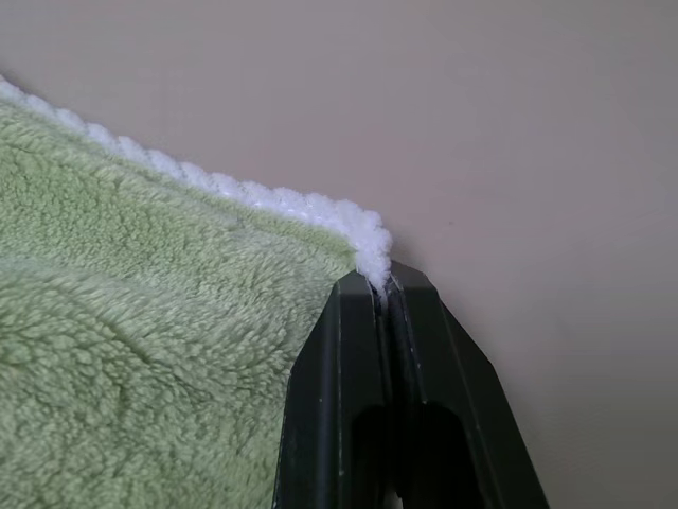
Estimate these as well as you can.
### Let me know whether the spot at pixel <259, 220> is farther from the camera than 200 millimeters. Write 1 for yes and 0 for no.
0

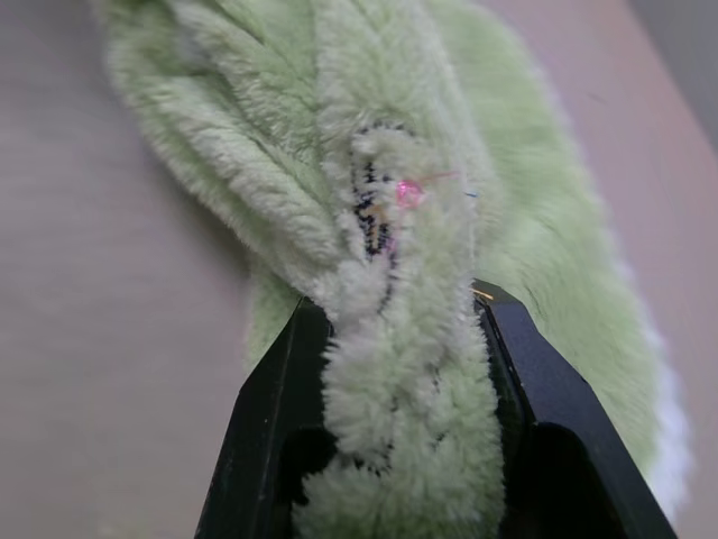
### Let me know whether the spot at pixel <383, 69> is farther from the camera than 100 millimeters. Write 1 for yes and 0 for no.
0

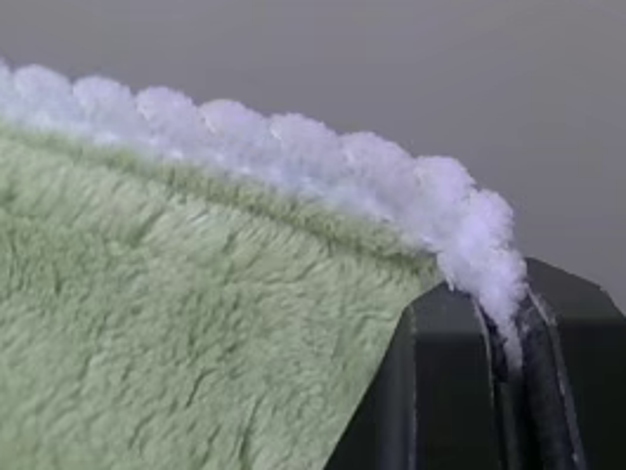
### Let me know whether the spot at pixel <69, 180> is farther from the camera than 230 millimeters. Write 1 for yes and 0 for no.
0

